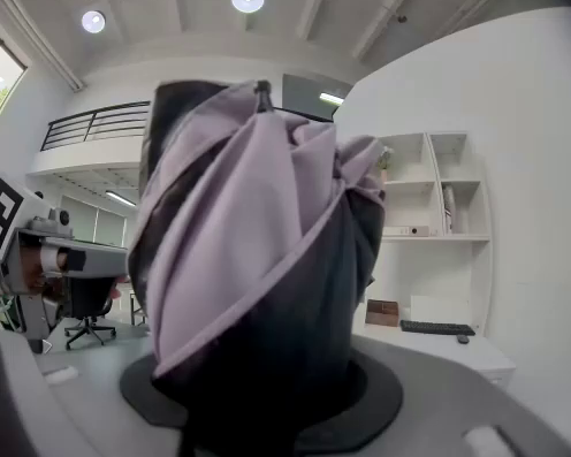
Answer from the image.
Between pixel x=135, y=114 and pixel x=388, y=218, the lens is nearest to pixel x=388, y=218.
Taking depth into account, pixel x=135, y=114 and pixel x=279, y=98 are 272.9 cm apart.
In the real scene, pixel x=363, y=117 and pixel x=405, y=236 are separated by 190.6 cm, point to point.
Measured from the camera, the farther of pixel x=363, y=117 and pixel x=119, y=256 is pixel x=363, y=117.
